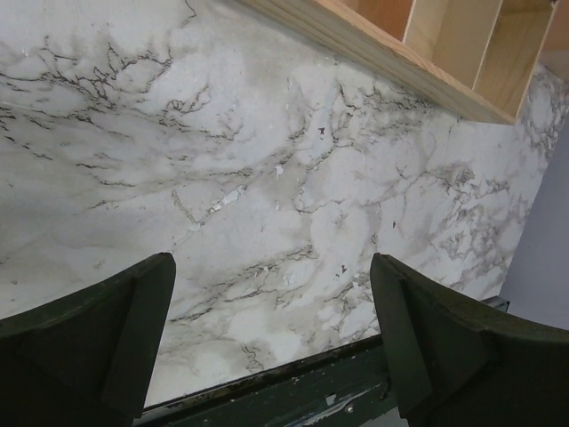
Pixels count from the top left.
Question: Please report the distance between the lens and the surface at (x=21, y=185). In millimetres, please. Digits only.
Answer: 157

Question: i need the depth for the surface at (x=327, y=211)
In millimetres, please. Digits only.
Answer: 293

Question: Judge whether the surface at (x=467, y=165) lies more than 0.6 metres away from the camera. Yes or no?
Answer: no

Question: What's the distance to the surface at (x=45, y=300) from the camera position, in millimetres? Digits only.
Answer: 178

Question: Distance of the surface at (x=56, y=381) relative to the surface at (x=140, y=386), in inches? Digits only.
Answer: 1.8

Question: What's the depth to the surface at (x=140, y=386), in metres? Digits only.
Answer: 0.113

